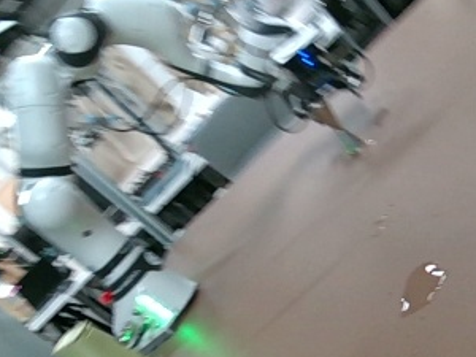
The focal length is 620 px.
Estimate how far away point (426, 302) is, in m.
0.670
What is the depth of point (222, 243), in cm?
151.1
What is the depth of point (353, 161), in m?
1.203
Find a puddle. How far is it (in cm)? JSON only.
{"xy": [429, 276], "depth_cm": 70.1}
